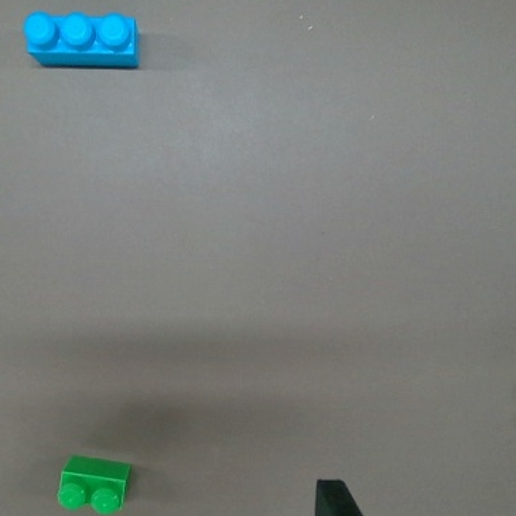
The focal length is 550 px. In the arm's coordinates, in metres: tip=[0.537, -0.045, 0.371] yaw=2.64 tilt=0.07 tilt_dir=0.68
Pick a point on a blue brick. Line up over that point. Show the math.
Blue brick: at (81, 37)
Where the gripper would land: (190, 290)
Error right in the image ≈ -0.088 m
Error up in the image ≈ 0.224 m
Image right, in the arm's axes = (cos(yaw), sin(yaw)) = (cos(2.64), sin(2.64)) = (-0.877, 0.481)
Image up, in the arm's axes = (-sin(yaw), cos(yaw)) = (-0.481, -0.877)
Move = error right × image right + error up × image up = -0.088 × (-0.877, 0.481) + 0.224 × (-0.481, -0.877) = (-0.031, -0.239) m
New position = tip + move = (0.537, -0.045) + (-0.031, -0.239) = (0.506, -0.284) m
Distance to move = √((-0.031)² + (-0.239)²) = 0.241 m
Lined up before the move (within 0.02 m)? 0.241 ≥ 0.02, so no
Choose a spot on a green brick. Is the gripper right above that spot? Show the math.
Green brick: at (92, 484)
Where the gripper would land: (190, 290)
Error right in the image ≈ -0.094 m
Error up in the image ≈ -0.177 m
Image right, in the arm's axes = (cos(yaw), sin(yaw)) = (cos(2.64), sin(2.64)) = (-0.877, 0.481)
Image up, in the arm's axes = (-sin(yaw), cos(yaw)) = (-0.481, -0.877)
Move = error right × image right + error up × image up = -0.094 × (-0.877, 0.481) + (-0.177) × (-0.481, -0.877) = (0.168, 0.110) m
New position = tip + move = (0.537, -0.045) + (0.168, 0.110) = (0.705, 0.065) m
Distance to move = √(0.168² + 0.110²) = 0.201 m
Lined up (within 0.02 m)? 0.201 ≥ 0.02, so no
